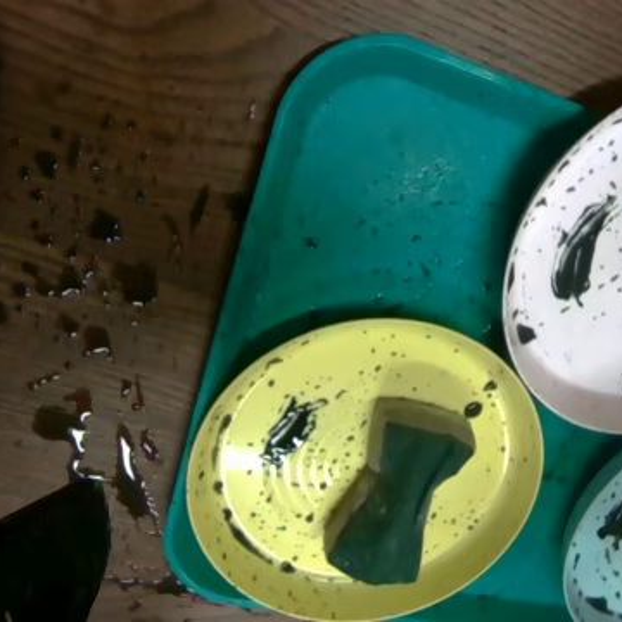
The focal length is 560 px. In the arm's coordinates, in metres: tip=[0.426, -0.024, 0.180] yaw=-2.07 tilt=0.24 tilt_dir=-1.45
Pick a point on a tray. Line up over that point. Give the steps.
Tray: pixel (417, 145)
Going straight down, the gripper lands at: (304, 262)
Error right in the picture ≈ 0.053 m
Error up in the picture ≈ 0.054 m
Picture right, in the arm's axes = (cos(yaw), sin(yaw)) = (cos(-2.07), sin(-2.07)) = (-0.479, -0.878)
Picture up, in the arm's axes = (-sin(yaw), cos(yaw)) = (0.878, -0.479)
Move = error right × picture right + error up × picture up = 0.053 × (-0.479, -0.878) + 0.054 × (0.878, -0.479) = (0.022, -0.072) m
New position = tip + move = (0.426, -0.024) + (0.022, -0.072) = (0.448, -0.096) m
Length of the move = √(0.022² + (-0.072)²) = 0.075 m
Lined up before moving (within 0.02 m)? 0.075 ≥ 0.02, so no
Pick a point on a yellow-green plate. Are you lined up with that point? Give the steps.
Yellow-green plate: pixel (358, 361)
Going straight down, the gripper lands at: (304, 262)
Error right in the picture ≈ 0.026 m
Error up in the picture ≈ -0.052 m
Picture right, in the arm's axes = (cos(yaw), sin(yaw)) = (cos(-2.07), sin(-2.07)) = (-0.479, -0.878)
Picture up, in the arm's axes = (-sin(yaw), cos(yaw)) = (0.878, -0.479)
Move = error right × picture right + error up × picture up = 0.026 × (-0.479, -0.878) + (-0.052) × (0.878, -0.479) = (-0.058, 0.002) m
New position = tip + move = (0.426, -0.024) + (-0.058, 0.002) = (0.368, -0.022) m
Length of the move = √((-0.058)² + 0.002²) = 0.058 m
Lined up (within 0.02 m)? 0.058 ≥ 0.02, so no
